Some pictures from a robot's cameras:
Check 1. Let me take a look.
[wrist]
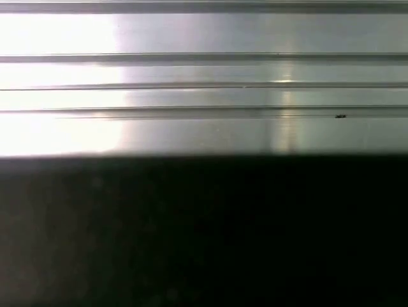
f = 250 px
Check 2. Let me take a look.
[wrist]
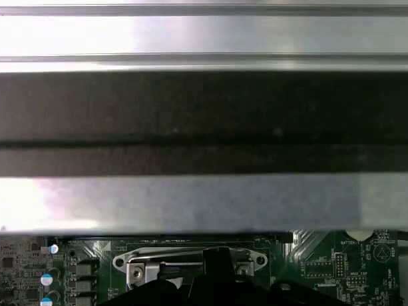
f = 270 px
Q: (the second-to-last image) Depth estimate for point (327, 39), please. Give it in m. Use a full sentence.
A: In camera coordinates, point (327, 39) has a depth of 0.193 m.
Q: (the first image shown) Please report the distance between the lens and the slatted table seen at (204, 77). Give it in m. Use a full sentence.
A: The estimated depth of the slatted table seen at (204, 77) from the camera is 0.195 m.
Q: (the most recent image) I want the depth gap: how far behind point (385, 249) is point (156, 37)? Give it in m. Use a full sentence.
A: The depth offset of point (156, 37) relative to point (385, 249) is 0.030 m.
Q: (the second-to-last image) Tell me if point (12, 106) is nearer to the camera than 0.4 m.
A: Yes
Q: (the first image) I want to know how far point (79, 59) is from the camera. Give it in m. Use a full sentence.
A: By my estimate, point (79, 59) is 0.190 m from the camera.
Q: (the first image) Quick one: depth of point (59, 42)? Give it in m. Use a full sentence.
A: The distance between the lens and point (59, 42) is 0.187 m.
